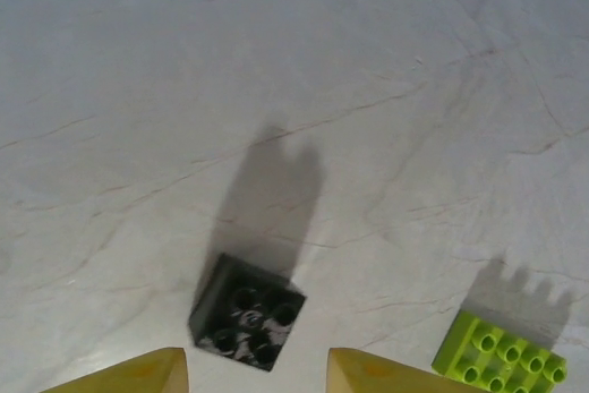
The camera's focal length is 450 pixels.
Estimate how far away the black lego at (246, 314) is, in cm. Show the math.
Actual span ≈ 3.8 cm
Endpoints: (197, 294), (289, 332)
Span in pixels = √((289 - 197)² + (332 - 294)²) = 100 px
Depth = focal length · actual span / span in pixels = 450 · 3.8 / 100 = 17.1 cm
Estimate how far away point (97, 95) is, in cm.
15.1
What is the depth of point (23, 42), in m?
0.143
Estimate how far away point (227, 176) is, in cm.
16.7
